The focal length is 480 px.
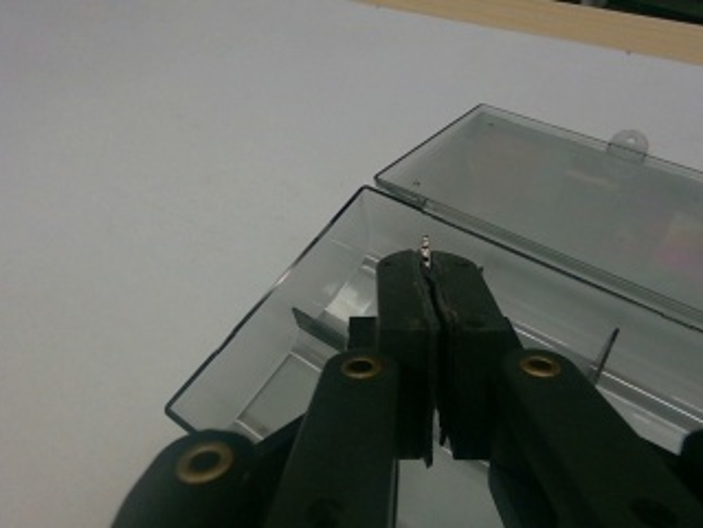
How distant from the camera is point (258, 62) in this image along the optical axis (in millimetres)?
380

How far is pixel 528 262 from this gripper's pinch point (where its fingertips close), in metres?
0.115

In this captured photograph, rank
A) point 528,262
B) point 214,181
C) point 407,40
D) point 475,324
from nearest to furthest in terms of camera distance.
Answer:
point 475,324, point 528,262, point 214,181, point 407,40

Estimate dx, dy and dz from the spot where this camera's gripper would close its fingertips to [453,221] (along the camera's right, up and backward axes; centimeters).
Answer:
(2.8, 2.5, -9.2)

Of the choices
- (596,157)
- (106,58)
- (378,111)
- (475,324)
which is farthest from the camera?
(106,58)

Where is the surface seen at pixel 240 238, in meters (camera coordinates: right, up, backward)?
(-0.062, 0.014, -0.272)

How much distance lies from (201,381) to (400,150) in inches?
7.37

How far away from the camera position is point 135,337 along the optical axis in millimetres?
243

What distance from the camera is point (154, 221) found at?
289 mm

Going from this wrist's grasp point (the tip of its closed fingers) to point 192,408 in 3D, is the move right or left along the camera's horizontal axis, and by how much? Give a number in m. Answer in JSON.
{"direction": "left", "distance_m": 0.074}

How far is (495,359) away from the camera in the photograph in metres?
0.075

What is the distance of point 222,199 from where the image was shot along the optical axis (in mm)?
293

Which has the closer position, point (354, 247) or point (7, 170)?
point (354, 247)

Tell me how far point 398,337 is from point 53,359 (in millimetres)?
225

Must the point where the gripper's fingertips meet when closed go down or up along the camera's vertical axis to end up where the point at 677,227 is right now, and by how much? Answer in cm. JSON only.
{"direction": "up", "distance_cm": 2.5}

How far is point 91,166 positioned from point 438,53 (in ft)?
0.846

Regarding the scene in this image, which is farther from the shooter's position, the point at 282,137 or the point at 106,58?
the point at 106,58

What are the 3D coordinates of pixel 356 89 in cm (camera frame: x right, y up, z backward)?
(0.4, 12.5, -34.3)

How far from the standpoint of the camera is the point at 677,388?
18.8 cm

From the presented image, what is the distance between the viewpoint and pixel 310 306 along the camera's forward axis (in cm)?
22.2

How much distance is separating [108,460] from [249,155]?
191 millimetres

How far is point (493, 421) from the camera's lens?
0.075m

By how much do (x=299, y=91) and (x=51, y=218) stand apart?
182 millimetres

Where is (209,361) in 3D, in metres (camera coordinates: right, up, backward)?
(-0.051, -0.036, -0.177)

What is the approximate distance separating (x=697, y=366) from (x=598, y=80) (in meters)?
0.213

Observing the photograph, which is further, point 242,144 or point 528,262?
point 242,144

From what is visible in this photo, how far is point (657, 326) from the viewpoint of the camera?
0.605 feet
